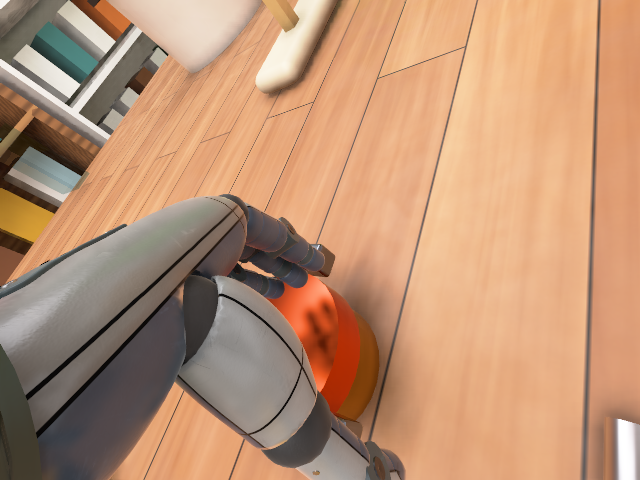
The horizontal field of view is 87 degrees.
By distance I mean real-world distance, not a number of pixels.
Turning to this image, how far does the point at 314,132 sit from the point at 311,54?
0.234 metres

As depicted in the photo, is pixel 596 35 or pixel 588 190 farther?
pixel 596 35

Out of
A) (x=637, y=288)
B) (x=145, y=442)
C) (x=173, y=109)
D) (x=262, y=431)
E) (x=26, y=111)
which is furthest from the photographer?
(x=26, y=111)

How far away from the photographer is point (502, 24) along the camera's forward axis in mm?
345

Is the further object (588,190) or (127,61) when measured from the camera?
(127,61)

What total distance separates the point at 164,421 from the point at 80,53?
2265mm

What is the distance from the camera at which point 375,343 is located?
9.81 inches

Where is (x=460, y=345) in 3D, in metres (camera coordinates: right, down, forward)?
(0.090, 0.068, 0.217)

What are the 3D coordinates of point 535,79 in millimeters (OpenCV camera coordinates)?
(183, -136, 286)

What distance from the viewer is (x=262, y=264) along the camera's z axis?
0.189m

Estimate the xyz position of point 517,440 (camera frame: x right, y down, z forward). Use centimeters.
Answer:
(10.4, 10.5, 17.7)

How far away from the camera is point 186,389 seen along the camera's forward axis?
0.264 feet

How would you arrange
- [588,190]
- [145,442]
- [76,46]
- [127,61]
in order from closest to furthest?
[588,190], [145,442], [76,46], [127,61]

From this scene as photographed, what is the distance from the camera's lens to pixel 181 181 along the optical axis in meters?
0.676

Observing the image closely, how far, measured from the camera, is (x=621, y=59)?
24.9 centimetres

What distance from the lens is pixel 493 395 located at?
0.634 feet

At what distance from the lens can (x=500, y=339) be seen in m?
0.205

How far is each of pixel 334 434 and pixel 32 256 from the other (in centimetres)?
150.5

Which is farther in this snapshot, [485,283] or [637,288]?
[485,283]

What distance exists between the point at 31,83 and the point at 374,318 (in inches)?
82.42

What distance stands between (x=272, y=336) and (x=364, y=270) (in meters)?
0.214

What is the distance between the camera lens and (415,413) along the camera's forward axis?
0.698 feet

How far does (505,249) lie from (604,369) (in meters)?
0.086
